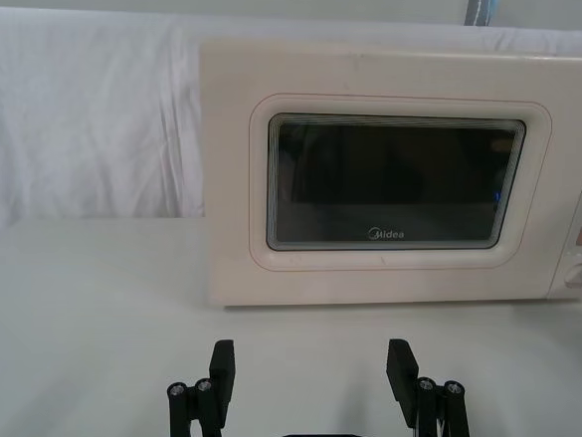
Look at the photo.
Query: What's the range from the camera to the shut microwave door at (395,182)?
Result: about 0.354 m
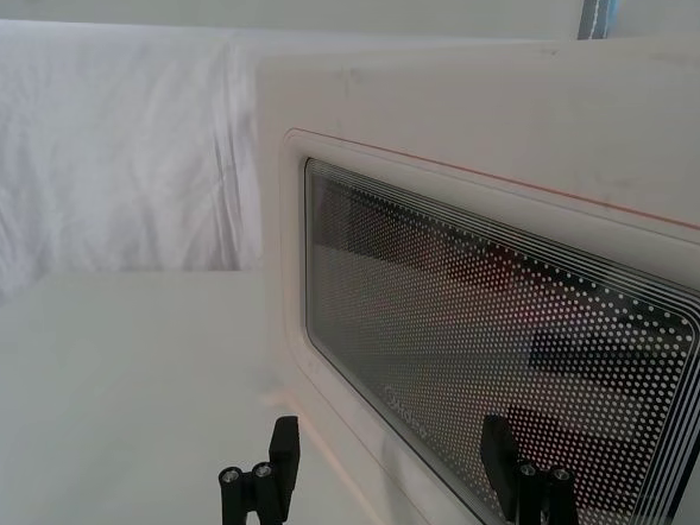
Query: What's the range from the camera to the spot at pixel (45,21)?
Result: about 0.577 m
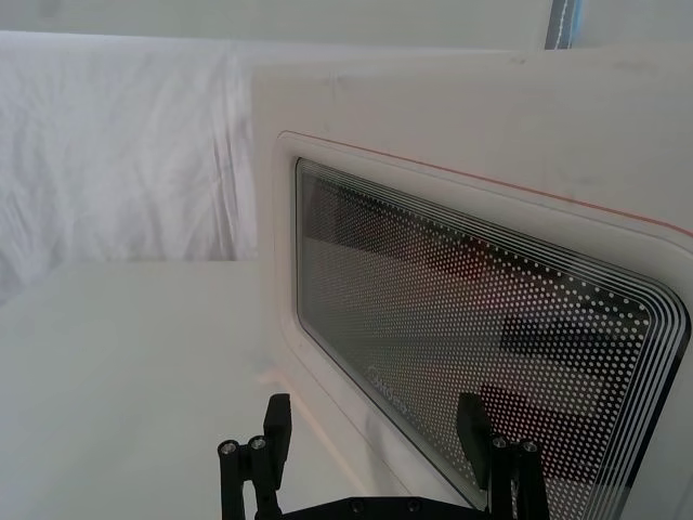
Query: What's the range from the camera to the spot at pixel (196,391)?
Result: about 0.360 m
